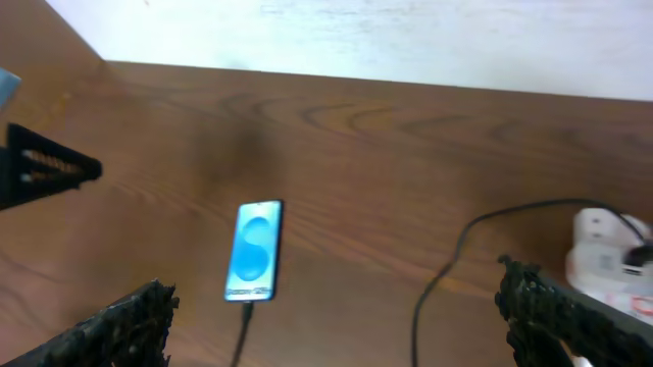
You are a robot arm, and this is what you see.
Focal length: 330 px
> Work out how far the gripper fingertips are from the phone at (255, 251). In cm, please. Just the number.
42.2
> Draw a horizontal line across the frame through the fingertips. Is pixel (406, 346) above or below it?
below
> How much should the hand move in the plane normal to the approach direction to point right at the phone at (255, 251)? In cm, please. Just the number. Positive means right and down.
-10.5, 23.1
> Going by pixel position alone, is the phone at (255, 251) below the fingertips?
no
